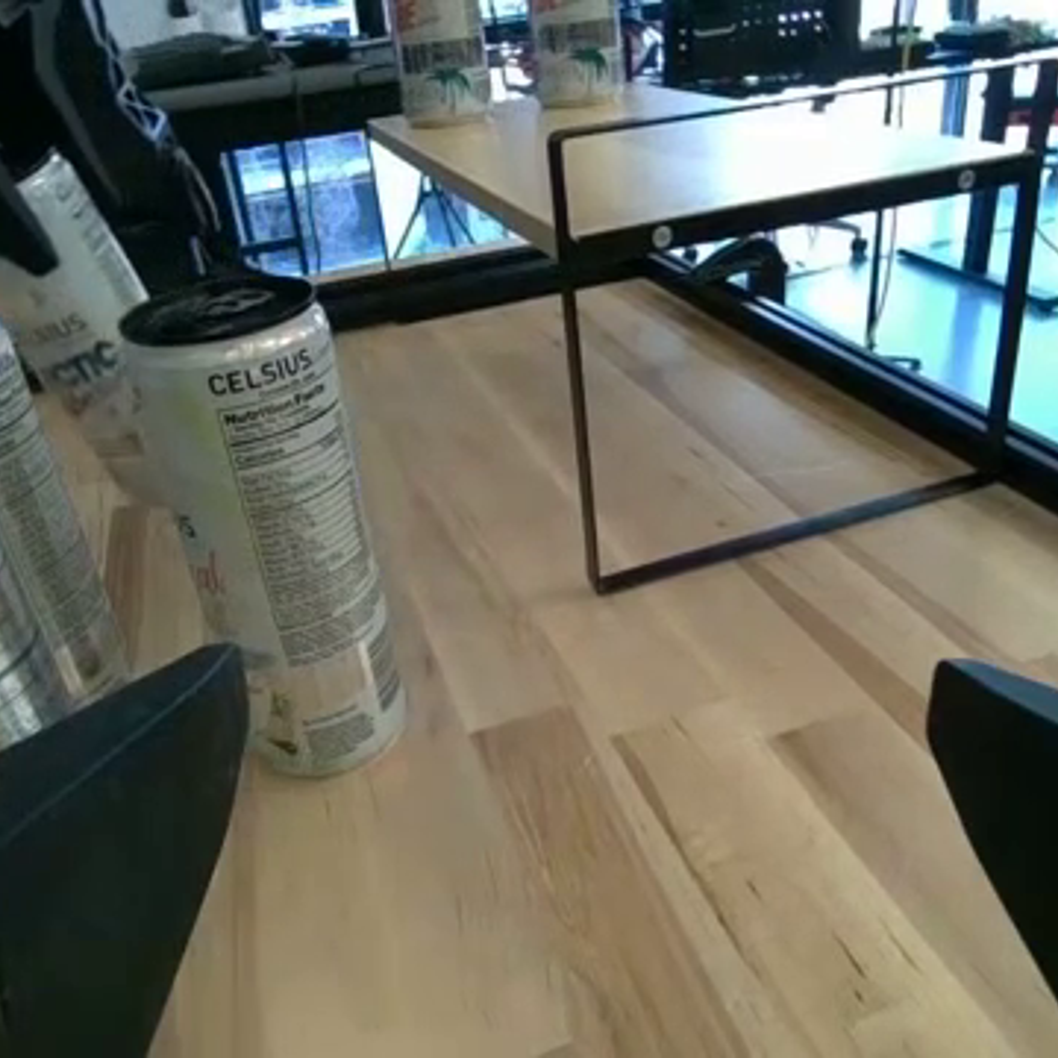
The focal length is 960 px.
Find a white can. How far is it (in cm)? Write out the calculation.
Position in the image: (448, 83)
Edges: (400, 65), (482, 55)
Size in pixels = √((482 − 400)² + (65 − 55)²) = 83 px
Physical size ≈ 5.2 cm
Distance from the camera = focal length × physical size / size in pixels = 960 × 5.2 / 83 = 60.1 cm
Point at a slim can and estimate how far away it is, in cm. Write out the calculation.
Position in the image: (592, 42)
Edges: (535, 54), (620, 48)
Size in pixels = √((620 − 535)² + (54 − 48)²) = 85 px
Physical size ≈ 5.5 cm
Distance from the camera = focal length × physical size / size in pixels = 960 × 5.5 / 85 = 62.1 cm
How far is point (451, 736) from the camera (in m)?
0.335
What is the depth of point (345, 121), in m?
1.094
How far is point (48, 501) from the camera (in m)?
0.307
